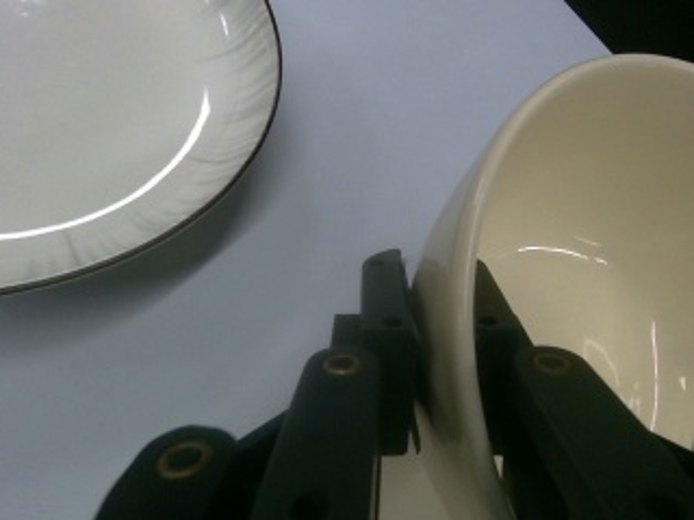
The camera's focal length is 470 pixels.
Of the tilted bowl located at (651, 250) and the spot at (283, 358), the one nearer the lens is the tilted bowl located at (651, 250).
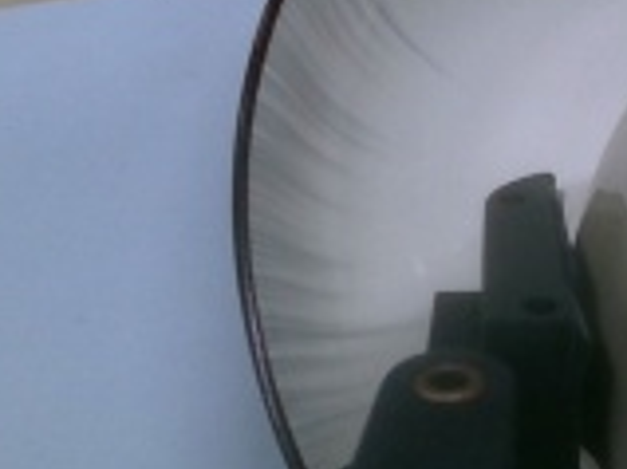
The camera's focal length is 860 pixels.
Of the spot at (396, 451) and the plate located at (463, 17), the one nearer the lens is the spot at (396, 451).
